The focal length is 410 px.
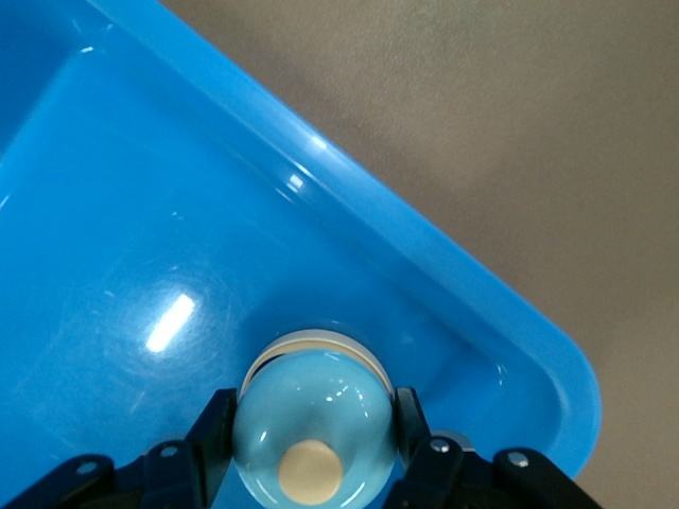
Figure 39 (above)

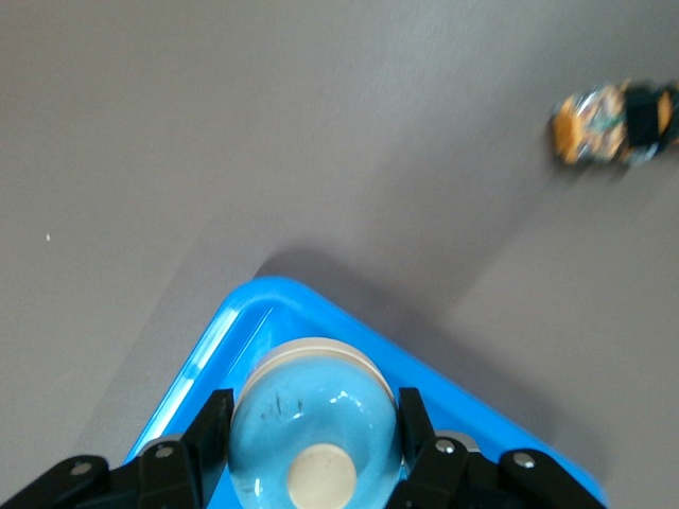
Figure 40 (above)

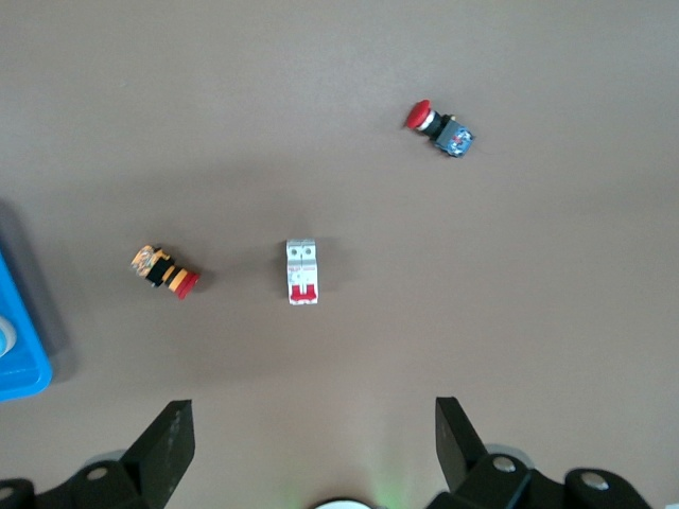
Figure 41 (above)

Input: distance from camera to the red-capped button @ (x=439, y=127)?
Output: 49.2 centimeters.
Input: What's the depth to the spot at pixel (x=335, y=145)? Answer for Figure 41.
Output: I'd estimate 51.1 centimeters.
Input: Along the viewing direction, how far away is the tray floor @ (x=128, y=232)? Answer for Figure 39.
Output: About 16.3 centimeters from the camera.
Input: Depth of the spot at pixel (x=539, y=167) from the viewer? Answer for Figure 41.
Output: About 54.7 centimeters from the camera.
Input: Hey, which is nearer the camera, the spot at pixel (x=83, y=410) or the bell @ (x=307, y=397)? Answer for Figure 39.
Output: The bell @ (x=307, y=397).
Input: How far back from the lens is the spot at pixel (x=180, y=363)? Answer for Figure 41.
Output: I'd estimate 58.1 centimeters.
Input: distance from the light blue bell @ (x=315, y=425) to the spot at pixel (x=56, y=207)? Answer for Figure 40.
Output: Roughly 24.7 centimeters in a straight line.
